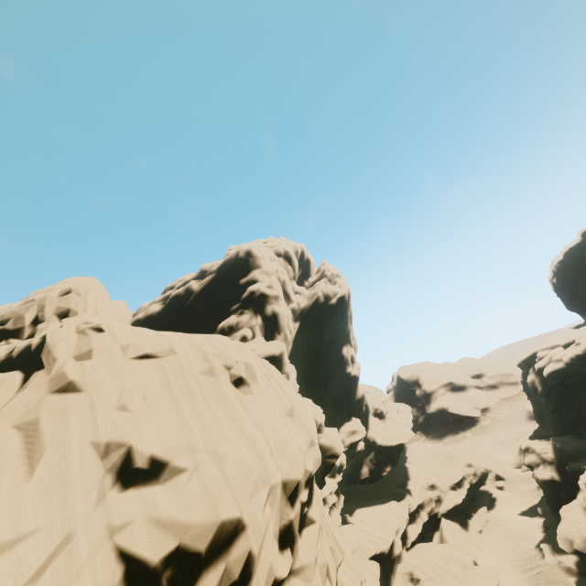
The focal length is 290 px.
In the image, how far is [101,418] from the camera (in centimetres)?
887

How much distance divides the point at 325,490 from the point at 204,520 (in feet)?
68.3

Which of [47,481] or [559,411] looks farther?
[559,411]

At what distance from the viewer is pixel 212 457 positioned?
10.0m

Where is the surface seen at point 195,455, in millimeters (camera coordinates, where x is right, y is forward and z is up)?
(-3268, 9820, -5447)

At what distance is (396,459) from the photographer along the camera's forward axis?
4297cm

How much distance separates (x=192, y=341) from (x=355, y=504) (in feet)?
133

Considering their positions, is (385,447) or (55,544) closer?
(55,544)

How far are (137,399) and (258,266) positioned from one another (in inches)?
990

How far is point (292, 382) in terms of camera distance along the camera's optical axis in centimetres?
2684

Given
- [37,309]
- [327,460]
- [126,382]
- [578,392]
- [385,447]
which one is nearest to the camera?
[126,382]

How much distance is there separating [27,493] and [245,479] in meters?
5.61

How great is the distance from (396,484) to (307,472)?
41.0m

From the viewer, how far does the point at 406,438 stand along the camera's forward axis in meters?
45.1

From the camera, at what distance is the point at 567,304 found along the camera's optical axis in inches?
2062

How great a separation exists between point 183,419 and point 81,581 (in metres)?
4.49

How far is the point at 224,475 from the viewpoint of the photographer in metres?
9.45

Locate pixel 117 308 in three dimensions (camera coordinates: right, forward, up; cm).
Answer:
(-1789, 2989, -154)

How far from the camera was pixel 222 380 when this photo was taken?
13.5 metres

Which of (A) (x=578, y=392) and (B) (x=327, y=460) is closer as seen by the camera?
(B) (x=327, y=460)

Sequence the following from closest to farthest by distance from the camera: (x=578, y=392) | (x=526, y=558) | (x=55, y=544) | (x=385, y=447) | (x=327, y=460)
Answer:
(x=55, y=544) < (x=327, y=460) < (x=526, y=558) < (x=578, y=392) < (x=385, y=447)

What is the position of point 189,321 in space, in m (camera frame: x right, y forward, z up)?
(-10.65, 30.03, -2.96)

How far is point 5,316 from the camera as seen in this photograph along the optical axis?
18.6 m
